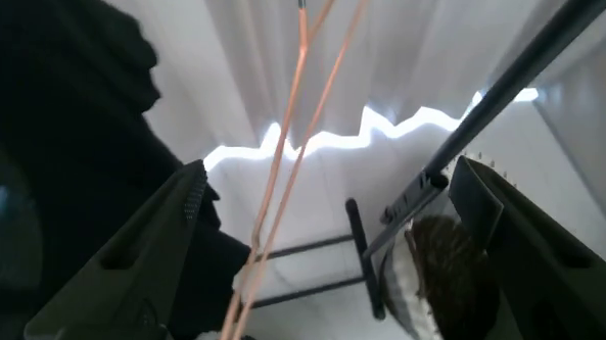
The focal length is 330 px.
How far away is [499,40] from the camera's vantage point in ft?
3.243

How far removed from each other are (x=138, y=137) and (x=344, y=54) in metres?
0.644

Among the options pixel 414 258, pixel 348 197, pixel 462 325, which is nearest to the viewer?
pixel 414 258

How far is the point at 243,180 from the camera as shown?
4.075ft

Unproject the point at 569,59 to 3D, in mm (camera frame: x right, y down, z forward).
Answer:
(941, -390, 1152)

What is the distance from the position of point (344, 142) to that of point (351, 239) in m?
0.372

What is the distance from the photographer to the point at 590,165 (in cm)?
118.9

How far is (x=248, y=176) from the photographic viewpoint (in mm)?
1249

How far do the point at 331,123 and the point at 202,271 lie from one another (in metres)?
0.769

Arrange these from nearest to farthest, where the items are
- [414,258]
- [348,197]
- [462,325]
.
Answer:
[414,258], [462,325], [348,197]

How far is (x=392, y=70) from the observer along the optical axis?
1030mm

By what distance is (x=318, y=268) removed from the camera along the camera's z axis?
113.7 cm

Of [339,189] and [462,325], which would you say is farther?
[339,189]

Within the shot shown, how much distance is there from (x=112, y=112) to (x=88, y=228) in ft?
0.464

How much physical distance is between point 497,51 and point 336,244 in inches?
32.27

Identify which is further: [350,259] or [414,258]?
[350,259]

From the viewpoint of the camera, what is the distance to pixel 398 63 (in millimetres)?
1003

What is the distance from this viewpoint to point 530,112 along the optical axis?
1.321m

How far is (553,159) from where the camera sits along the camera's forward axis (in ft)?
4.136

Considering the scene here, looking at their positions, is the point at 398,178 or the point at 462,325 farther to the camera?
the point at 398,178

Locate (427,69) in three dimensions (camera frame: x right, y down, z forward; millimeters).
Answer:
(402, -322, 1065)

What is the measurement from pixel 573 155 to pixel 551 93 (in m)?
0.255

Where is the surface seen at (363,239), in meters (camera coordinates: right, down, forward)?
(0.212, 0.245, 1.156)
